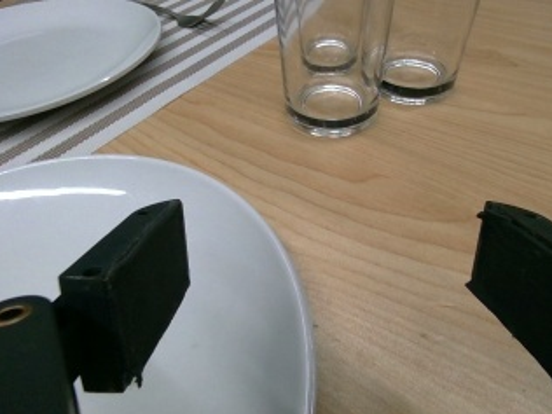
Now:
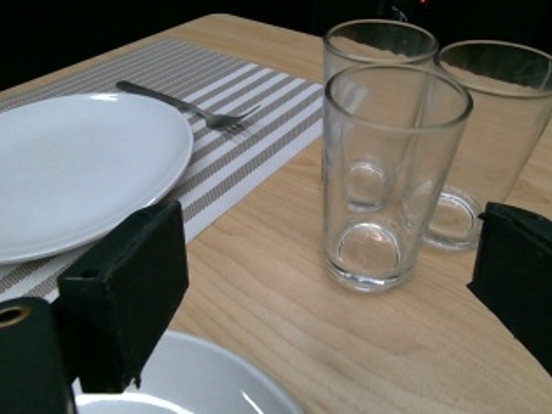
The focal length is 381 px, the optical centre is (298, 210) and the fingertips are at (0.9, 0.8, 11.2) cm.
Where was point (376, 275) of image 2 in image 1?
[338, 121]
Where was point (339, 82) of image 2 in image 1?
out of view
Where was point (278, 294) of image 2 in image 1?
[242, 144]
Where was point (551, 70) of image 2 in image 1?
out of view
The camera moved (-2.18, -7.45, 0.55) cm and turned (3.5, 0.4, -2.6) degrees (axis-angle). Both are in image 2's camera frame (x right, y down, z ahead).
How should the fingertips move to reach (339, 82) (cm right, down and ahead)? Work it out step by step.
Same point in image 1: out of view, so can't triangulate
Depth: about 17.6 cm
Right of the camera = (x - centre x) * depth / focal length = (339 - 298) * 17.6 / 381 = 1.9 cm
Down from the camera = (y - centre y) * depth / focal length = (82 - 210) * 17.6 / 381 = -5.9 cm
Offset = (right, down, depth) - fingertips = (1.9, -5.9, 17.6) - (0.9, 0.8, 11.2) = (1.0, -6.7, 6.4) cm
Between the fingers? no
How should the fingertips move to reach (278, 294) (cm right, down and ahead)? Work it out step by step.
Same point in image 1: (242, 144)
Lens distortion: small
Corrected for the turn = (242, 144) rotated by (-3.5, -0.4, 2.6) degrees = (242, 165)
Disparity in y = 165 - 294 = -129 px
Pixels from centre = 165 - 210 = -45 px
Depth = (focal length * move down - pixels from centre * move ahead) / disparity = (381 * (-7.45) - (-45) * 0.55) / (-129) = (-2838.45 - (-24.75)) / (-129) = -2813.7 / (-129) = 21.8 cm
Right of the camera = (x - centre x) * depth / focal length = (278 - 298) * 21.8 / 381 = -1.1 cm
Down from the camera = (y - centre y) * depth / focal length = (294 - 210) * 21.8 / 381 = 4.8 cm
Offset = (right, down, depth) - fingertips = (-1.1, 4.8, 21.8) - (0.9, 0.8, 11.2) = (-2.0, 4.0, 10.6) cm
Between the fingers? no
